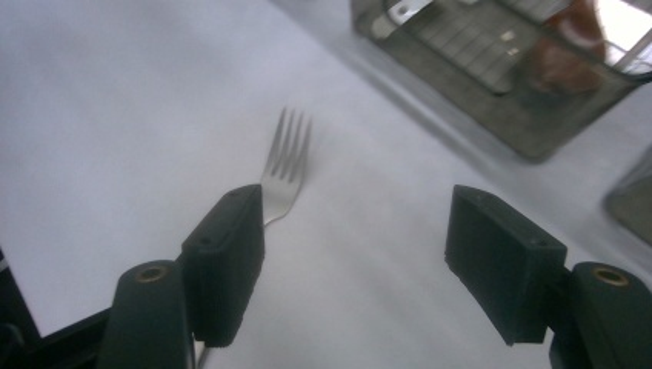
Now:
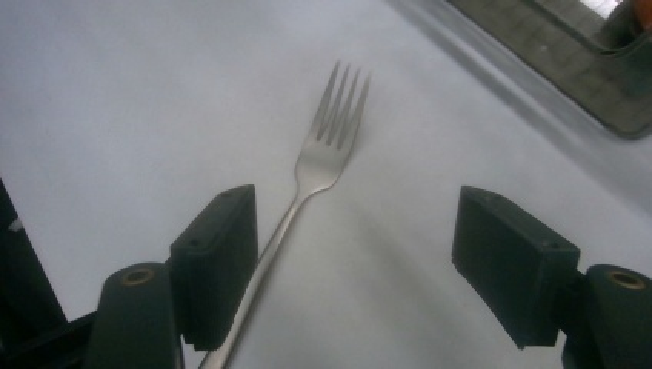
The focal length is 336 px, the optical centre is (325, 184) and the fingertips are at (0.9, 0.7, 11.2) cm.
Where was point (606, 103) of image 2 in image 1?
[512, 134]
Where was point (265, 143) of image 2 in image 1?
[227, 180]
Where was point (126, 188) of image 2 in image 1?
[105, 224]
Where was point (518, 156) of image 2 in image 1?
[445, 180]
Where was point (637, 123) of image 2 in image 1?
[540, 149]
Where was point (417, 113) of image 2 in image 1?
[357, 147]
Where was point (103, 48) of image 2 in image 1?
[85, 100]
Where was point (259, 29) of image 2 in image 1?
[221, 81]
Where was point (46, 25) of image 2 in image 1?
[35, 81]
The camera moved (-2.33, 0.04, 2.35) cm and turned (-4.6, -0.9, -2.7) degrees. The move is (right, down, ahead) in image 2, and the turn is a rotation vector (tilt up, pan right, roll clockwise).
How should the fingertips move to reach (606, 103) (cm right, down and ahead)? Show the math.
In image 1: (512, 134)
Lens distortion: small
Without the rotation = (512, 134) rotated by (4.6, 0.9, 2.7) degrees = (525, 115)
Disparity in x = 525 − 606 = -81 px
Pixels from centre = 525 − 325 = 200 px
Depth = (focal length × move right − pixels from centre × move ahead) / disparity = (336 × (-2.33) − 200 × 2.35) / (-81) = (-782.88 − 470) / (-81) = -1252.88 / (-81) = 15.5 cm
Right of the camera ≈ 13.1 cm
Down from the camera ≈ -3.8 cm
Offset = (right, down, depth) − fingertips = (13.1, -3.8, 15.5) − (0.9, 0.7, 11.2) = (12.2, -4.5, 4.3) cm
Between the fingers? no
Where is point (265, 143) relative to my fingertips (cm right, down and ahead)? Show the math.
In image 1: (227, 180)
Lens distortion: small
Without the rotation = (227, 180) rotated by (4.6, 0.9, 2.7) degrees = (233, 149)
Disparity in x = 233 − 265 = -32 px
Pixels from centre = 233 − 325 = -92 px
Depth = (focal length × move right − pixels from centre × move ahead) / disparity = (336 × (-2.33) − (-92) × 2.35) / (-32) = (-782.88 − (-216.2)) / (-32) = -566.68 / (-32) = 17.7 cm
Right of the camera = (x − centre x) × depth / focal length = (265 − 325) × 17.7 / 336 = -3.2 cm
Down from the camera = (y − centre y) × depth / focal length = (143 − 184) × 17.7 / 336 = -2.2 cm
Offset = (right, down, depth) − fingertips = (-3.2, -2.2, 17.7) − (0.9, 0.7, 11.2) = (-4.1, -2.9, 6.5) cm
Between the fingers? no
